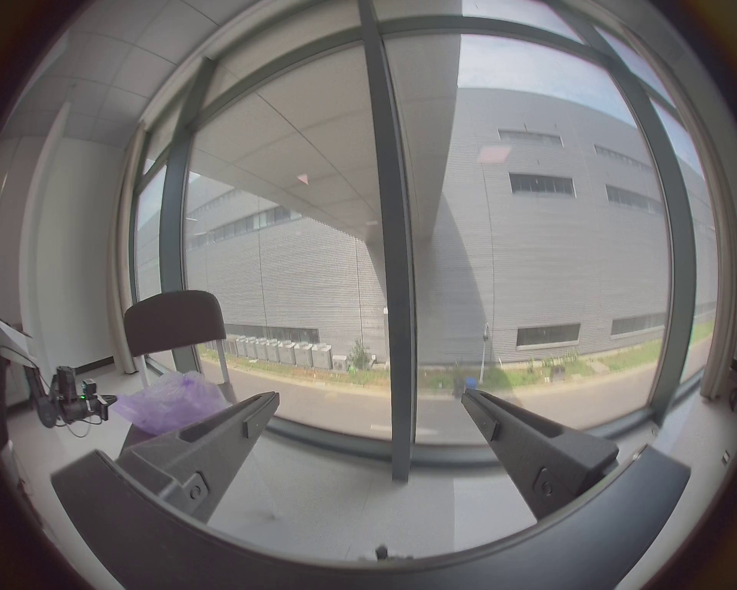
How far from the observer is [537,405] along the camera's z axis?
55.7 cm

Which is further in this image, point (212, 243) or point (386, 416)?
point (212, 243)

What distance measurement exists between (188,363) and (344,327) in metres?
1.257

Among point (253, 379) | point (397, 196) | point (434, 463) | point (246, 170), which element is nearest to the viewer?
point (397, 196)

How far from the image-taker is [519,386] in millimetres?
583

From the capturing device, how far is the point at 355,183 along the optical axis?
687mm

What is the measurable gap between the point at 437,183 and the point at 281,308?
31.47 inches

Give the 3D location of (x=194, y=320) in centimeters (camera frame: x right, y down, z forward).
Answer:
(-63.2, 9.3, 58.4)

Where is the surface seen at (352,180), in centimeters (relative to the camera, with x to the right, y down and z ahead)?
(-5.5, -43.0, 68.7)

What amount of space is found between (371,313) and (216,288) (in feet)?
3.063

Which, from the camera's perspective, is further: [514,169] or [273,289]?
[273,289]

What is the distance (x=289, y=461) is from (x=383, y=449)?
0.431 metres

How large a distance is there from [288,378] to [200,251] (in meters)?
0.946

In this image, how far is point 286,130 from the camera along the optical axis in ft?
2.248

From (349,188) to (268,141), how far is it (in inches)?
19.82

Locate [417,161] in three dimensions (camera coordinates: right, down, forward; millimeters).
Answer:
(169, -453, 593)

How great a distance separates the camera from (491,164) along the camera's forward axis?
20.75 inches

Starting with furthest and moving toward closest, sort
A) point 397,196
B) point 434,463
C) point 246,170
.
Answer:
point 246,170
point 434,463
point 397,196

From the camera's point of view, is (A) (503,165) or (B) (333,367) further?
(B) (333,367)

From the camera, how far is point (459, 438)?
0.664 metres

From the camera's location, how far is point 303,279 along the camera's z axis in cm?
80.3

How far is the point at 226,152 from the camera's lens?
81.0 centimetres

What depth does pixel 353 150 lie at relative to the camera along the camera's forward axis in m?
0.670
